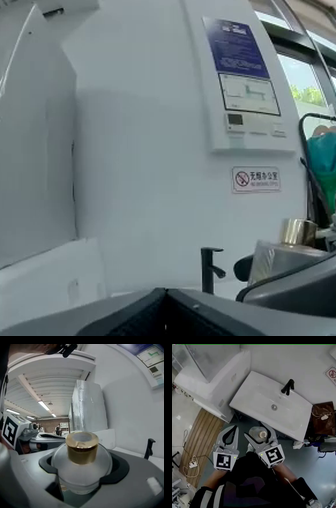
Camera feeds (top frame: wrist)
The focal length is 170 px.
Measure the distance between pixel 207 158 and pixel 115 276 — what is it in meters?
0.59

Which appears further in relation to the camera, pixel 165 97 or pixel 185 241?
pixel 165 97

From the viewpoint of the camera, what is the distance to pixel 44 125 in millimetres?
417

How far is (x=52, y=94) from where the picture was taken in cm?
46.6

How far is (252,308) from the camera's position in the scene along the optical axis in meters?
0.06

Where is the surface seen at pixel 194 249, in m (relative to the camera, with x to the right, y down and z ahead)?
(0.105, 0.311, 0.613)

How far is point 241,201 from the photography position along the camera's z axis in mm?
688

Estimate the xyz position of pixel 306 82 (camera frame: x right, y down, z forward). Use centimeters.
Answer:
(134.6, -90.6, 145.1)

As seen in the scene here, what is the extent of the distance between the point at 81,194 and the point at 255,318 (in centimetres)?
67.0

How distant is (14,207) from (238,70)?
3.324ft

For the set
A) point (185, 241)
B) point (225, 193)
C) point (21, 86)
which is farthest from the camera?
point (225, 193)

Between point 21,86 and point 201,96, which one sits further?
point 201,96

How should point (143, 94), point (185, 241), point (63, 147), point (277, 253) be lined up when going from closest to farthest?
point (277, 253) < point (63, 147) < point (185, 241) < point (143, 94)

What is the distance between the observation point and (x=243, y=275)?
5.71 inches

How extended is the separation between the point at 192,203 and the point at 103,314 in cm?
62.1

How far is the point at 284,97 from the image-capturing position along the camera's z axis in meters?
0.81

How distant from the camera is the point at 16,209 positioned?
0.27 meters

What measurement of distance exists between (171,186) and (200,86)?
49.4 centimetres

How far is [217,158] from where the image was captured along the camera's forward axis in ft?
2.37

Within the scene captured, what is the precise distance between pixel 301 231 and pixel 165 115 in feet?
2.29

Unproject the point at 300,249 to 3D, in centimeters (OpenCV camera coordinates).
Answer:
(9.2, 5.1, 9.3)

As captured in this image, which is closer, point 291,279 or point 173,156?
point 291,279

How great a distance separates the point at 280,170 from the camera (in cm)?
74.8
